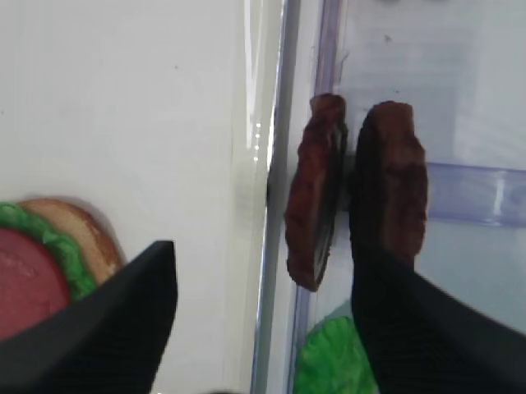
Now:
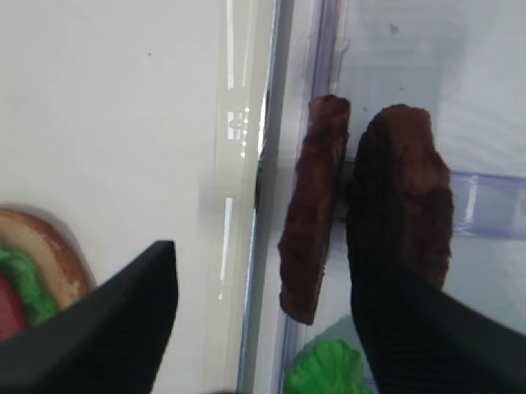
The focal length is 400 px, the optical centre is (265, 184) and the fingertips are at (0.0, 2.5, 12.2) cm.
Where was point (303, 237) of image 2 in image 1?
[303, 205]
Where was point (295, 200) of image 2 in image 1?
[296, 177]
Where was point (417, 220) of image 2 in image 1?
[397, 190]
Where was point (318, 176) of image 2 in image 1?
[315, 156]
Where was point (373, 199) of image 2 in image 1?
[367, 182]
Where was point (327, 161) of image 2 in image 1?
[322, 144]
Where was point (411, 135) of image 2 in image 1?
[393, 123]
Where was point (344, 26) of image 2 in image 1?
[344, 38]
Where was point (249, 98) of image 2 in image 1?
[261, 103]
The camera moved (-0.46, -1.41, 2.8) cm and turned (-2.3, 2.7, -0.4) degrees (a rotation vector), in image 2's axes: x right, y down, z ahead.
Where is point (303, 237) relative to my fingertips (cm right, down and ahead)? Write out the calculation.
In image 1: (303, 205)
Lens distortion: small
Corrected for the turn = (303, 205) rotated by (2.3, -2.7, 0.4) degrees = (284, 189)
Disparity in y = 189 - 237 = -48 px
Pixels from centre = 189 - 184 = 5 px
Depth = (focal length * move down - pixels from centre * move ahead) / disparity = (400 * (-1.41) - 5 * 2.8) / (-48) = (-564 - 14) / (-48) = -578 / (-48) = 12.0 cm
Right of the camera = (x - centre x) * depth / focal length = (303 - 265) * 12.0 / 400 = 1.1 cm
Down from the camera = (y - centre y) * depth / focal length = (237 - 184) * 12.0 / 400 = 1.6 cm
Offset = (right, down, depth) - fingertips = (1.1, 1.6, 12.0) - (0.0, 2.5, 12.2) = (1.1, -0.9, -0.2) cm
Between the fingers? yes
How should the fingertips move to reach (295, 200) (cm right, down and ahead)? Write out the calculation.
In image 1: (296, 177)
Lens distortion: small
Corrected for the turn = (296, 177) rotated by (2.3, -2.7, 0.4) degrees = (277, 161)
Disparity in y = 161 - 200 = -39 px
Pixels from centre = 161 - 184 = -23 px
Depth = (focal length * move down - pixels from centre * move ahead) / disparity = (400 * (-1.41) - (-23) * 2.8) / (-39) = (-564 - (-64.4)) / (-39) = -499.6 / (-39) = 12.8 cm
Right of the camera = (x - centre x) * depth / focal length = (295 - 265) * 12.8 / 400 = 1.0 cm
Down from the camera = (y - centre y) * depth / focal length = (200 - 184) * 12.8 / 400 = 0.5 cm
Offset = (right, down, depth) - fingertips = (1.0, 0.5, 12.8) - (0.0, 2.5, 12.2) = (1.0, -2.0, 0.6) cm
Between the fingers? maybe
